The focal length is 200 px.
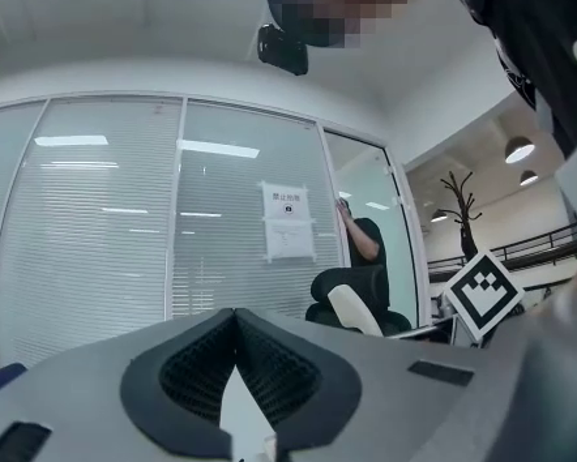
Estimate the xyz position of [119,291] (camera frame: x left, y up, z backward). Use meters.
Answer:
(0.756, -0.310, -0.679)

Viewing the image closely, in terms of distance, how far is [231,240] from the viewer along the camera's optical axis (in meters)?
1.001

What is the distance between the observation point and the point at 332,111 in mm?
1723

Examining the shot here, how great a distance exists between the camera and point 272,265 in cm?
107.6

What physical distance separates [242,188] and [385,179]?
1.512m

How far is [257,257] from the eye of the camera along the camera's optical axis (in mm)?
1047

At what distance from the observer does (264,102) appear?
137.2 cm

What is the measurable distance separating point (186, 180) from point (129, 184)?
31.3 cm

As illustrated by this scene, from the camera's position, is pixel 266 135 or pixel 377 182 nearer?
pixel 266 135

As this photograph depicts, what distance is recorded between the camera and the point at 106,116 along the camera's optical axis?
2.503 feet

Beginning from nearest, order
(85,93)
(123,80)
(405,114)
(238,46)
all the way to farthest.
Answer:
(85,93) → (123,80) → (238,46) → (405,114)

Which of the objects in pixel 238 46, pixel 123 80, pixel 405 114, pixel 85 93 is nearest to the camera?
pixel 85 93

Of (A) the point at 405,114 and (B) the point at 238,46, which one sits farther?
(A) the point at 405,114

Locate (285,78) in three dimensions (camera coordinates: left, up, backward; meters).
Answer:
(-0.044, 1.424, -1.572)

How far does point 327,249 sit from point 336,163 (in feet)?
2.478

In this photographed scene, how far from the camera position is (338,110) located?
1775 millimetres

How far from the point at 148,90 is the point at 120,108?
242 mm

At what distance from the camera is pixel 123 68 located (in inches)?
34.00

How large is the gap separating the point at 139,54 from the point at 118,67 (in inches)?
9.93

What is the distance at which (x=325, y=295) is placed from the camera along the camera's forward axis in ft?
2.597

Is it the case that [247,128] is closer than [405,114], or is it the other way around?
[247,128]

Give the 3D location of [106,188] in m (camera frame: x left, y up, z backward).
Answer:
(0.932, 0.210, -0.721)

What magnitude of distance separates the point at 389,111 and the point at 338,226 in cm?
178.1
